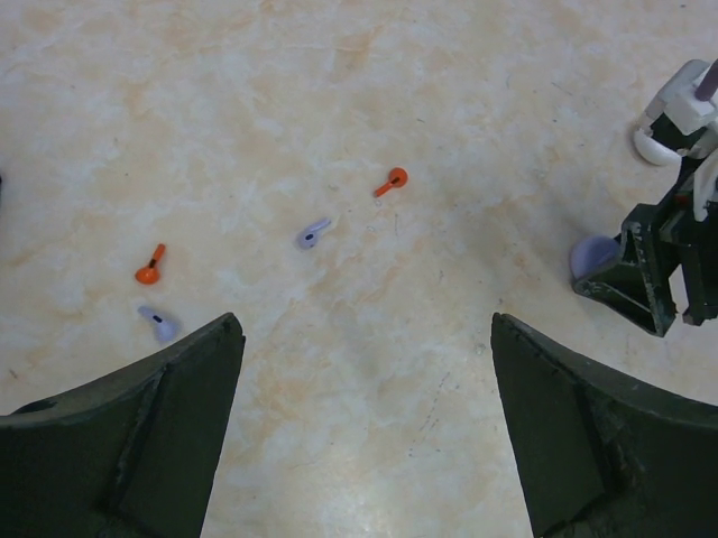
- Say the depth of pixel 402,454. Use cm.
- That's 31.8 centimetres.
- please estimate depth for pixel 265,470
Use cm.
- That's 30.3 centimetres.
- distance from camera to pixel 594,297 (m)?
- 0.350 metres from the camera.
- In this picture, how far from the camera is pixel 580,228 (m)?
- Maybe 0.389 metres.
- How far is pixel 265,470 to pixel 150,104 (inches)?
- About 11.9 inches apart.
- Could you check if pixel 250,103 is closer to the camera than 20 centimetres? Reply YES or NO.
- NO
